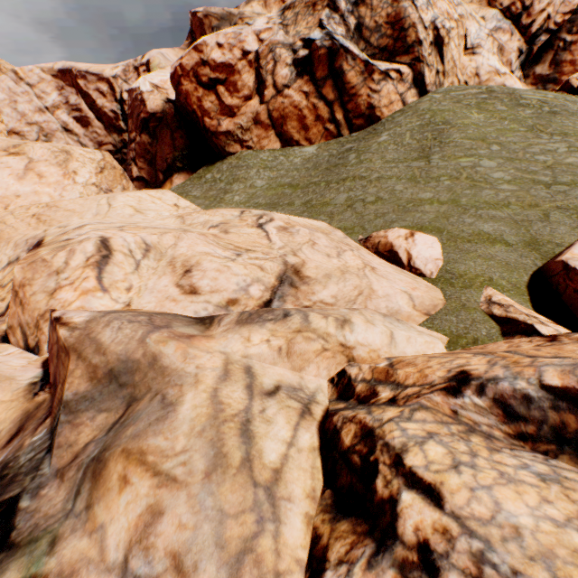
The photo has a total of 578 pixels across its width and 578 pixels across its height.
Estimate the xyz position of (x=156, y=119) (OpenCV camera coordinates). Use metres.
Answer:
(-15.95, -20.42, 34.84)

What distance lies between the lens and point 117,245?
29.7ft

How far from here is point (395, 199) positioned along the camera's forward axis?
16344 millimetres

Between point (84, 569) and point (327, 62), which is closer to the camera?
point (84, 569)

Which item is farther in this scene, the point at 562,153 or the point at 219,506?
the point at 562,153

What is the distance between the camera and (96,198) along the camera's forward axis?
1644 centimetres

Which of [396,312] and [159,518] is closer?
[159,518]

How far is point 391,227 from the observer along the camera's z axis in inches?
559

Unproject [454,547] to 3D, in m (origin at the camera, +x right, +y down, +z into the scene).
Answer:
(1.38, 2.15, 2.40)

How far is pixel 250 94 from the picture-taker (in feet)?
98.1

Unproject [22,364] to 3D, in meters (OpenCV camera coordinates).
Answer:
(-6.96, 1.97, 7.54)

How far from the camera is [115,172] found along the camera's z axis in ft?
78.8

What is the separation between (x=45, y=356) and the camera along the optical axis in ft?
25.1

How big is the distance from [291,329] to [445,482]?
13.7 ft

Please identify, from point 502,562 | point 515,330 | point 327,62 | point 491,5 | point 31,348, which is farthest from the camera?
point 491,5

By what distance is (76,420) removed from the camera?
4902mm

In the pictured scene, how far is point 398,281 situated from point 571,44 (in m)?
57.3

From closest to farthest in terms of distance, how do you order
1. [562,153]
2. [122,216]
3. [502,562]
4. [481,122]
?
1. [502,562]
2. [122,216]
3. [562,153]
4. [481,122]

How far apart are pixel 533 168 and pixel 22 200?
32.7 meters

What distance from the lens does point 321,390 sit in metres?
6.13

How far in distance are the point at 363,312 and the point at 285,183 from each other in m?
19.4

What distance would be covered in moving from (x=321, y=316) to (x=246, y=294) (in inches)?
119

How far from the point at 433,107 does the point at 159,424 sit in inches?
1262
